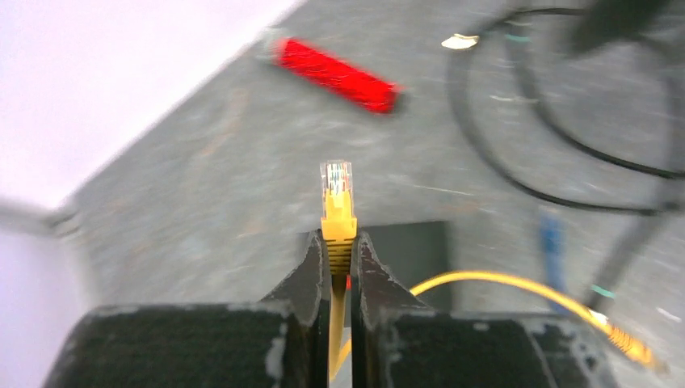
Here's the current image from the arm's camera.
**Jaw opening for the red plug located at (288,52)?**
1.4 in

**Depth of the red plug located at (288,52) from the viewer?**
17.7 in

